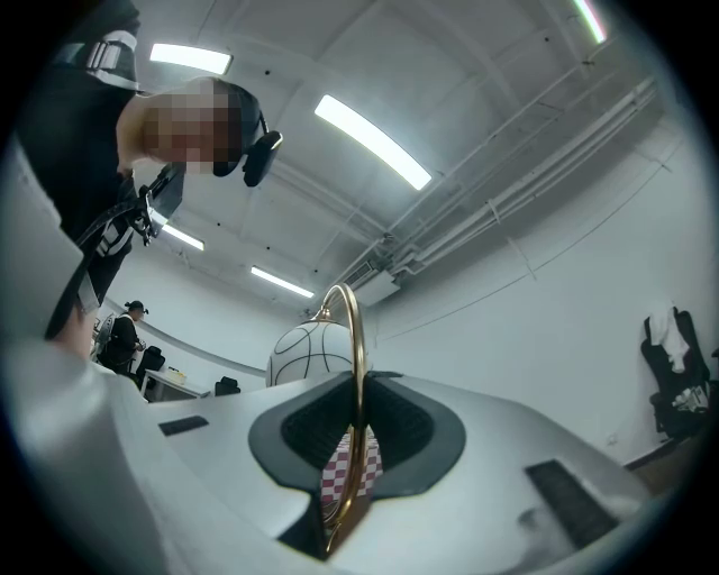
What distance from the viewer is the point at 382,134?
108.1 cm

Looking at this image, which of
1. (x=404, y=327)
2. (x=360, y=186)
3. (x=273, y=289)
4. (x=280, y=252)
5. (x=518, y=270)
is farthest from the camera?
(x=273, y=289)

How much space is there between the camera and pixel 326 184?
2061mm

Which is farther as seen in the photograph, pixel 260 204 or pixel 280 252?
pixel 280 252

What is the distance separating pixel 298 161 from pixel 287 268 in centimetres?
201.2

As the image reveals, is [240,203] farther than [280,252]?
No

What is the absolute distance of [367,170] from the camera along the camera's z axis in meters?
1.89

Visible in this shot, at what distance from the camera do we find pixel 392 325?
8.950 feet

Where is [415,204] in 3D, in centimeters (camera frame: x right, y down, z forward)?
(58.3, -88.0, 168.3)

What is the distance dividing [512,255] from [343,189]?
225.5 cm

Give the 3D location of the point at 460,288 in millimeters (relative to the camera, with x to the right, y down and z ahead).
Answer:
(1256, 24, 1974)

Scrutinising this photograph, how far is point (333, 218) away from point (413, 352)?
2162 mm

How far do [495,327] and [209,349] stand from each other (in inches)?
173.80

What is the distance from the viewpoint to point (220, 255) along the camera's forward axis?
2.86 metres

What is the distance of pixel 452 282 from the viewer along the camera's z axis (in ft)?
6.90

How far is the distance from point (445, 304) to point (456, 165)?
1.62 metres

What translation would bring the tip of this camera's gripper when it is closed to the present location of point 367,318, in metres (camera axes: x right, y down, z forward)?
(0.142, 0.595, 3.245)

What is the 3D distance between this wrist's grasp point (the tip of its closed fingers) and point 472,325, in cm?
203.9

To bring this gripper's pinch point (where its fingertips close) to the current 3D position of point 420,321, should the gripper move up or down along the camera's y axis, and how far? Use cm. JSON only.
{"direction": "down", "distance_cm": 45.1}

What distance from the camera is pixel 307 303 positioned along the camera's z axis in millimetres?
3824

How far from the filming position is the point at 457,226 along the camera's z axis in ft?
5.35

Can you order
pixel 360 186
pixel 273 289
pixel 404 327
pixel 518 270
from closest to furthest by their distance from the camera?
pixel 518 270, pixel 360 186, pixel 404 327, pixel 273 289

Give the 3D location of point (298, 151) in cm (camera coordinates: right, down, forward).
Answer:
(-77.8, -167.5, 169.6)

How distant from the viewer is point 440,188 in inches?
76.42

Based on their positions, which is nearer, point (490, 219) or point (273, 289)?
point (490, 219)

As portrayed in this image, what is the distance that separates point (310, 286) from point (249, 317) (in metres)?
1.48

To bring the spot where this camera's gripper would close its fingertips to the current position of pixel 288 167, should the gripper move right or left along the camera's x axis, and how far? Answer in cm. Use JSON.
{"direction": "left", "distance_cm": 91.6}
